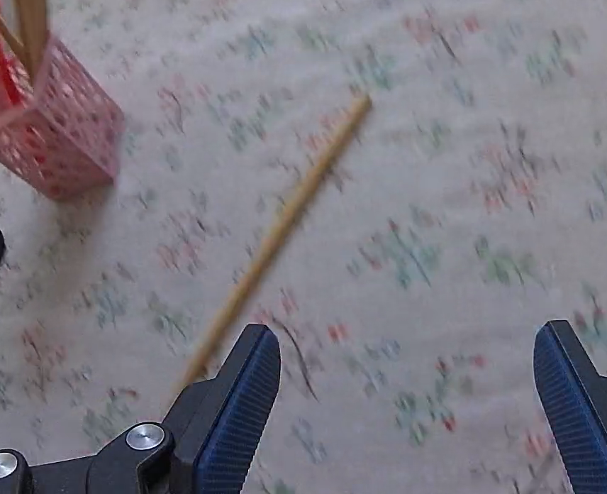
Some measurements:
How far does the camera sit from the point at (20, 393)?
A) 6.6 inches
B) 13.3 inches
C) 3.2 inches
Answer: B) 13.3 inches
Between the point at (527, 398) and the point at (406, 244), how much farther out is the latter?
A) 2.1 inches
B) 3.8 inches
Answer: A) 2.1 inches
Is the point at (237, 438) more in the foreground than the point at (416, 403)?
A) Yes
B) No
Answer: A) Yes
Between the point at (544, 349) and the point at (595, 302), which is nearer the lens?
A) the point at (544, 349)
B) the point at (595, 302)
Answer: A) the point at (544, 349)
